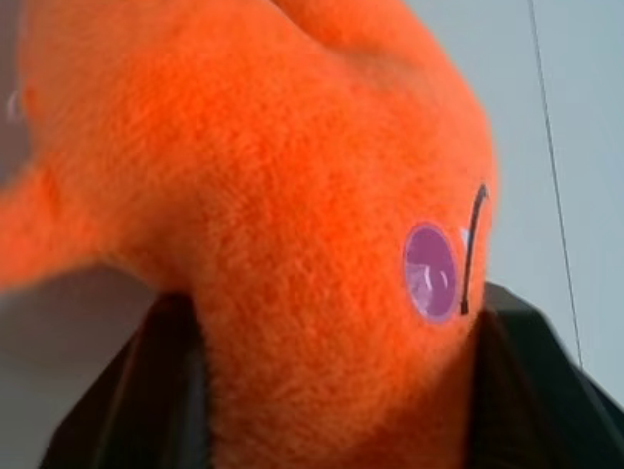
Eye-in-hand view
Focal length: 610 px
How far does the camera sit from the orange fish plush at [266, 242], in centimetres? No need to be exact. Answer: approximately 7 cm
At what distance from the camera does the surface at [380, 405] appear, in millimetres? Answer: approximately 69 mm
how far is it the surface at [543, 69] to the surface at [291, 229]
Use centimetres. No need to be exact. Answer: approximately 22 cm
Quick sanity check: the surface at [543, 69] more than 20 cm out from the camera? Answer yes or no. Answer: yes
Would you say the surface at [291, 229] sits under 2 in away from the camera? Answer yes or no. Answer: no
